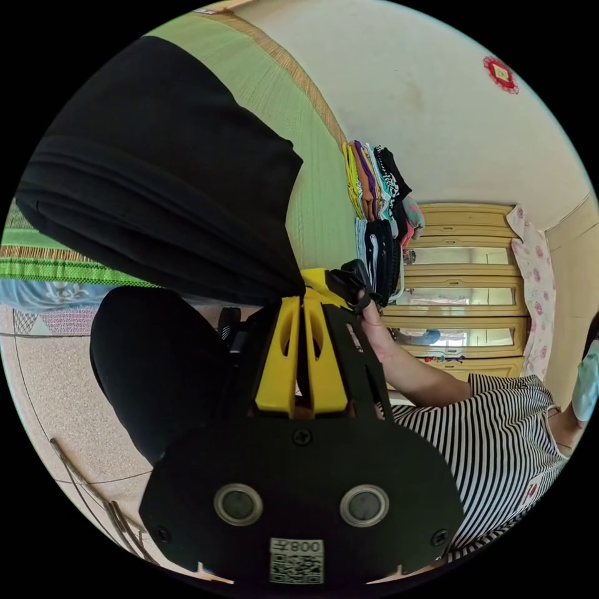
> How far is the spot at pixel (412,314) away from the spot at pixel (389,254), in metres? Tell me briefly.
I'd say 1.20 meters.
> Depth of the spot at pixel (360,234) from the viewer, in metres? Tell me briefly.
The spot at pixel (360,234) sits about 0.94 meters away.
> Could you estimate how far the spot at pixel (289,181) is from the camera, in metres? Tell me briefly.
Estimated at 0.33 meters.
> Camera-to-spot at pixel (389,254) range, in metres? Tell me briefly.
It's about 0.90 meters away.
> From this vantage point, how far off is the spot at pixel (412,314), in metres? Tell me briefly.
I'd estimate 1.76 meters.
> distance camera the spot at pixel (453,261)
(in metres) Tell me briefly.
It's roughly 1.50 meters from the lens.
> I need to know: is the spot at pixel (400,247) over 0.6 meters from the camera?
yes
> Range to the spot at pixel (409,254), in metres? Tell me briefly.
Estimated at 1.77 meters.
